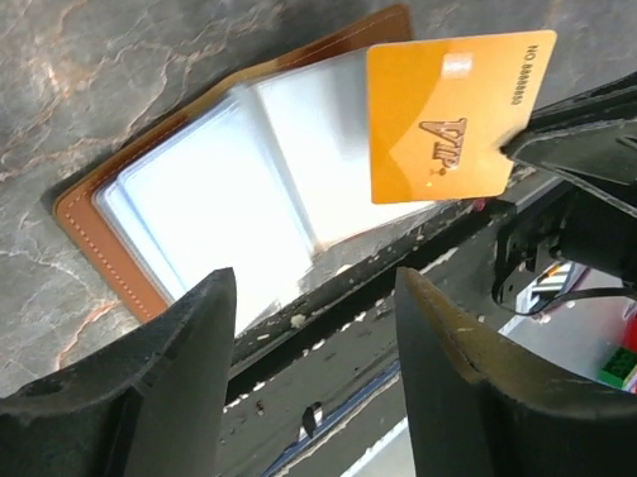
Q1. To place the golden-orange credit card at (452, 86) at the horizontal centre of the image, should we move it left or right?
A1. Left

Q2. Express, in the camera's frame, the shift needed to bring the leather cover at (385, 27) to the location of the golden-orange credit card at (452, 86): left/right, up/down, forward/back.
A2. Right: 12 mm, down: 43 mm and back: 73 mm

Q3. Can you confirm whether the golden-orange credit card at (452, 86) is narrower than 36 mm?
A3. Nope

